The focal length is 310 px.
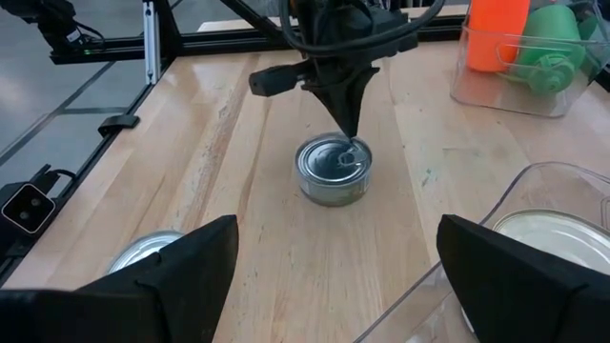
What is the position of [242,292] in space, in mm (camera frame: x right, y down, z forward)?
(-57, 106, 276)

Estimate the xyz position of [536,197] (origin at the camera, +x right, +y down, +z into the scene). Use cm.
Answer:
(24.1, 2.4, 32.0)

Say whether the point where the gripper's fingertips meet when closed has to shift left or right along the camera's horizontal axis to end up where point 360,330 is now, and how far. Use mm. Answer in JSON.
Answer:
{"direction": "right", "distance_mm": 33}

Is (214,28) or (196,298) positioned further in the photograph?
(214,28)

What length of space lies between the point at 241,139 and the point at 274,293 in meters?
0.230

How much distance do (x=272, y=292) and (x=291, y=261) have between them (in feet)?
0.112

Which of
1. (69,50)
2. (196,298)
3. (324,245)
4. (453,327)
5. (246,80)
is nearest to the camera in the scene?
(196,298)

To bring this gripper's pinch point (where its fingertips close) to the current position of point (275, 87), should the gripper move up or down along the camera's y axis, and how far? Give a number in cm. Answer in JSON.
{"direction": "up", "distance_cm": 9.6}

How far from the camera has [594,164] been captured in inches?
13.58

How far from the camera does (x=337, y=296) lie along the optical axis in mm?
267

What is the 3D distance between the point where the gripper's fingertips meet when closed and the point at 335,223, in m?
0.215

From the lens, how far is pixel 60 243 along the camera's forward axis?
332 millimetres

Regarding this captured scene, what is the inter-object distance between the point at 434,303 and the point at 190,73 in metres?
0.555

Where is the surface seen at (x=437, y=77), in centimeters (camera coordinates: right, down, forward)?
(21.4, -15.8, 50.0)

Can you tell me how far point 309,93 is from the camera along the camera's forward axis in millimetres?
500

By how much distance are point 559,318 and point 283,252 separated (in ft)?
0.841

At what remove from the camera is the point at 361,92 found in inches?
12.16

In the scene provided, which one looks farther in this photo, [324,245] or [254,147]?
[254,147]

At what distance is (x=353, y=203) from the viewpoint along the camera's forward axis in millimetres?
337

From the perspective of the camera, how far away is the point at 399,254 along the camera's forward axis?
11.39 inches

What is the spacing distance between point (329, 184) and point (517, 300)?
0.246m

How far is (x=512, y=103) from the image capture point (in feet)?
1.365

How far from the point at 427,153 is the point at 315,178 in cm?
15.5

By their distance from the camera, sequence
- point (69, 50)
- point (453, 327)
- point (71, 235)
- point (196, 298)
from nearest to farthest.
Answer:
point (196, 298), point (453, 327), point (71, 235), point (69, 50)

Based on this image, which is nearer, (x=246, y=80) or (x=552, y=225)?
(x=552, y=225)

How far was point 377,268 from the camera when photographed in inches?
11.10

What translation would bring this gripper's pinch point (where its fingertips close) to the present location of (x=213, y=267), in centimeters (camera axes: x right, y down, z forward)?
(-3.6, 0.7, -2.5)
